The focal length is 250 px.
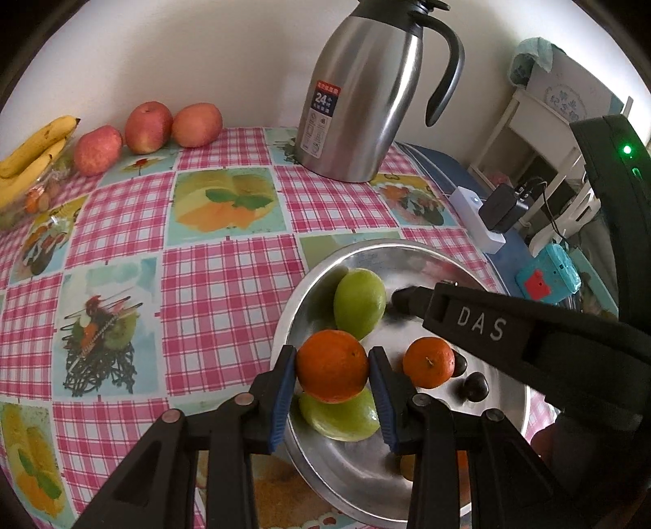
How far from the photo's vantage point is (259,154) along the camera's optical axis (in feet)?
0.954

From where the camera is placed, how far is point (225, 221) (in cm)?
21.4

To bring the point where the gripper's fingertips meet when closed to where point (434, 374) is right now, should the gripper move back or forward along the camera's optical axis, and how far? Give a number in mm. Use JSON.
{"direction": "forward", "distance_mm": 26}

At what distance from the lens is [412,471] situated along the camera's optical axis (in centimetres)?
12.6

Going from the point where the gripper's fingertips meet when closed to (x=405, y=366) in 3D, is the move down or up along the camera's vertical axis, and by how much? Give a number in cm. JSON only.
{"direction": "down", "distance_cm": 2.4}

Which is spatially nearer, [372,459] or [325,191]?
[372,459]

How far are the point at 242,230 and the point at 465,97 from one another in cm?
53.6

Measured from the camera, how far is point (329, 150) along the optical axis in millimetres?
267

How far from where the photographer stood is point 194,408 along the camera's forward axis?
0.432ft

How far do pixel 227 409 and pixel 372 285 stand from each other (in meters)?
0.133

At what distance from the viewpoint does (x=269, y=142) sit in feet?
1.038

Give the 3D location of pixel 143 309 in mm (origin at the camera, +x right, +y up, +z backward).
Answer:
(-144, -18, -153)

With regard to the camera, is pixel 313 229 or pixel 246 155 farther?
pixel 246 155

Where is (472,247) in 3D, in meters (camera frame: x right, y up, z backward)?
(0.198, 0.054, -0.304)

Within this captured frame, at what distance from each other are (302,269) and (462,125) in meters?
0.533

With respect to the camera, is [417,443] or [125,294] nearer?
[417,443]

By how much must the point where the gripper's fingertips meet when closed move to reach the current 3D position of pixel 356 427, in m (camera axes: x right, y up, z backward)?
(0.015, -0.046, 0.004)

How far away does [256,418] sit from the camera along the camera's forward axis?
0.232 feet

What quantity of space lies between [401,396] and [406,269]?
0.162 metres

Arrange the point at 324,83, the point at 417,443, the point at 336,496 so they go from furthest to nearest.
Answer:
the point at 324,83
the point at 336,496
the point at 417,443

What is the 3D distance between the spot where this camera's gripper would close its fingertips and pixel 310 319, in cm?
4.5

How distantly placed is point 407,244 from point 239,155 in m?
0.238

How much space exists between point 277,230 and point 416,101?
0.408 m

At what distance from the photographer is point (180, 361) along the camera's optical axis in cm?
14.5

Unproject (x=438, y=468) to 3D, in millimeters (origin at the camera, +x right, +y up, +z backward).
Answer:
(27, -45, -45)

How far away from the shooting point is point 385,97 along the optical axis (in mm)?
211

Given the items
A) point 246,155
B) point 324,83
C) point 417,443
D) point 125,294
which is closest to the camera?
point 417,443
